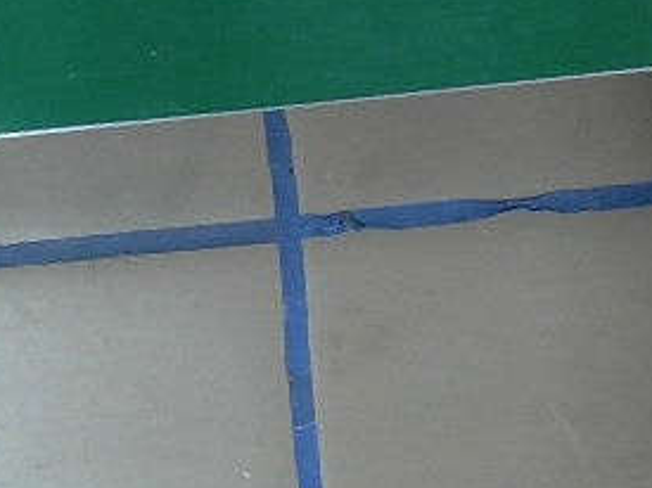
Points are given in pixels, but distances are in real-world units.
### dist the spot at 461,287 to the spot at 529,411?
2.4 inches

### distance camera the spot at 378,34
14.9 inches

### I want to know how far the spot at 482,212 is from the camera.
18.1 inches

### Guess how far the spot at 408,387 is from the lens.
18.3 inches

### Give me the range from the camera to the spot at 461,287.
18.2 inches

### I'd like the distance from the camera to the spot at 529,411.
18.5 inches

### How far does the camera sit from the spot at 250,392?
18.2 inches

